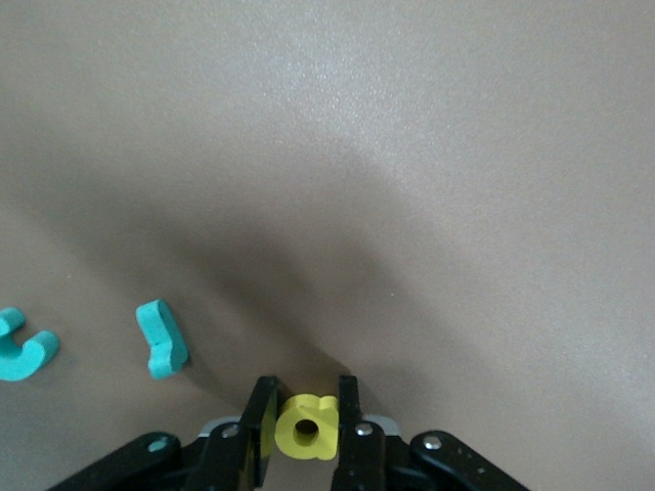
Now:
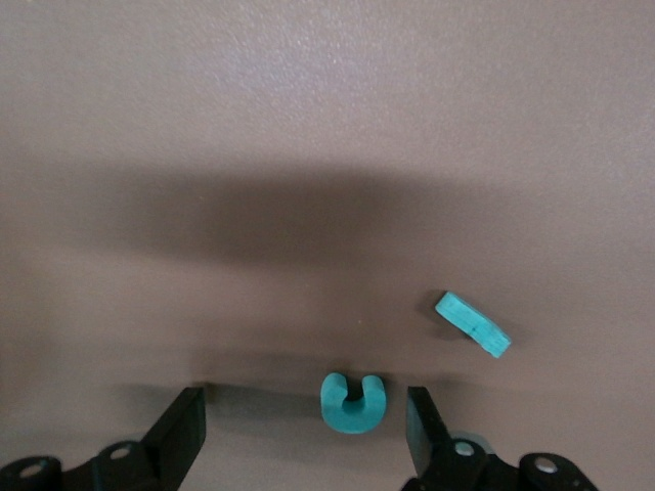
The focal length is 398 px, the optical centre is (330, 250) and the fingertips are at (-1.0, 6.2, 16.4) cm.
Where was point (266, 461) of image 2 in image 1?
out of view
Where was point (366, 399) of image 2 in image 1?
[24, 350]
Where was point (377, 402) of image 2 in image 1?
[31, 357]
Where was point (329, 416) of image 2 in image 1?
out of view
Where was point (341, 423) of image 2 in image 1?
out of view
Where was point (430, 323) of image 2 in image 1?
[126, 313]
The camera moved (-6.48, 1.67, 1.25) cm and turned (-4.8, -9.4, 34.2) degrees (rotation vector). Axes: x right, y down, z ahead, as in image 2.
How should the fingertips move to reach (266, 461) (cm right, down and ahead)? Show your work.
Same point in image 1: out of view, so can't triangulate
Estimated depth ≈ 16.0 cm
Right of the camera = (x - centre x) * depth / focal length = (266 - 330) * 16.0 / 398 = -2.6 cm
Down from the camera = (y - centre y) * depth / focal length = (461 - 250) * 16.0 / 398 = 8.5 cm
Offset = (right, down, depth) - fingertips = (-2.6, 8.5, 16.0) - (-1.0, 6.2, 16.4) = (-1.6, 2.3, -0.4) cm
If I closed now, would that point be between the fingertips? no
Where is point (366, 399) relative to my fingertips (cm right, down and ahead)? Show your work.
Same point in image 1: (24, 350)
Lens distortion: small
Corrected for the turn = (24, 350) rotated by (4.8, 9.4, -34.2) degrees = (205, 428)
Parallax in x = 205 - 366 = -161 px
Pixels from centre = 205 - 330 = -125 px
Depth = (focal length * move right - pixels from centre * move ahead) / parallax = (398 * (-6.48) - (-125) * 1.25) / (-161) = (-2579.04 - (-156.25)) / (-161) = -2422.79 / (-161) = 15.0 cm
Right of the camera = (x - centre x) * depth / focal length = (366 - 330) * 15.0 / 398 = 1.4 cm
Down from the camera = (y - centre y) * depth / focal length = (399 - 250) * 15.0 / 398 = 5.6 cm
Offset = (right, down, depth) - fingertips = (1.4, 5.6, 15.0) - (-1.0, 6.2, 16.4) = (2.4, -0.6, -1.4) cm
If I closed now, would that point be between the fingertips? maybe
